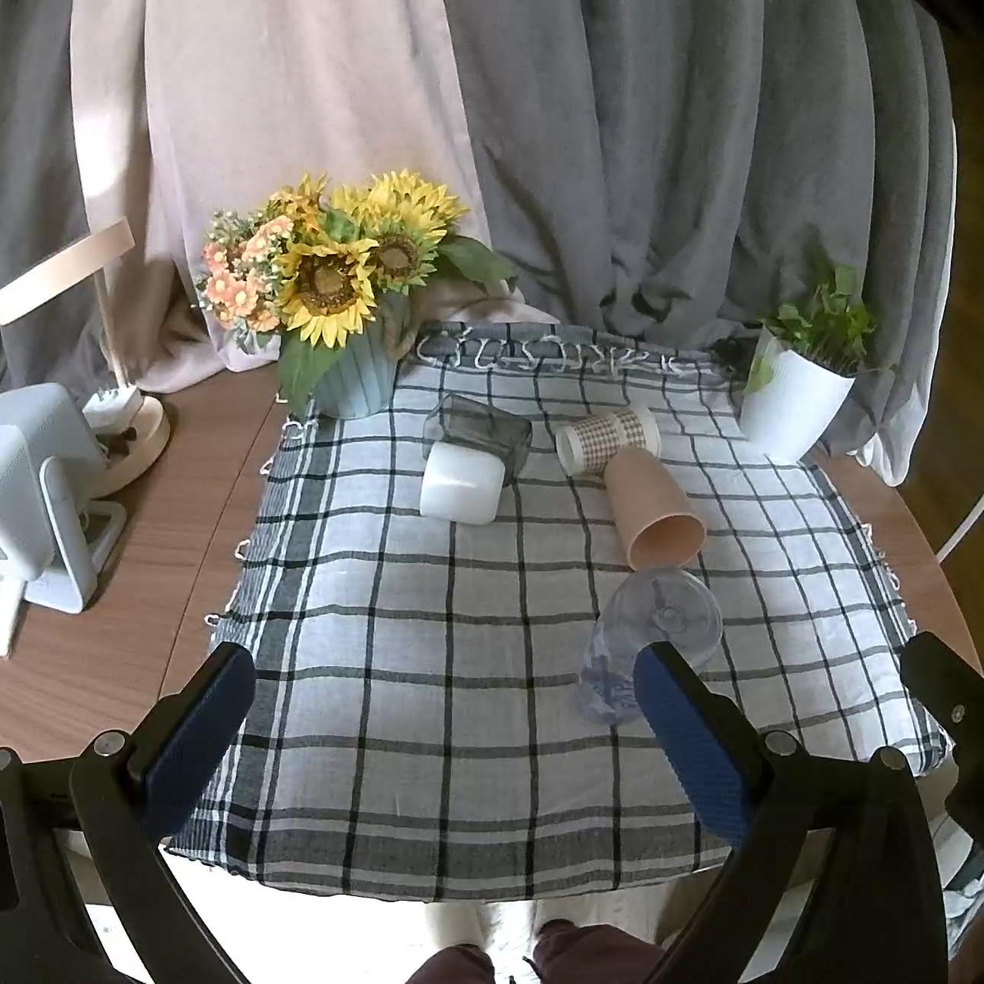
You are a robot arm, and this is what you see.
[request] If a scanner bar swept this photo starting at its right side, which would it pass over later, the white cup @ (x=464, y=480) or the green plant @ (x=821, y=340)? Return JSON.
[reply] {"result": "the white cup"}
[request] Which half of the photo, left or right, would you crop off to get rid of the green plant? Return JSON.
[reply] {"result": "right"}
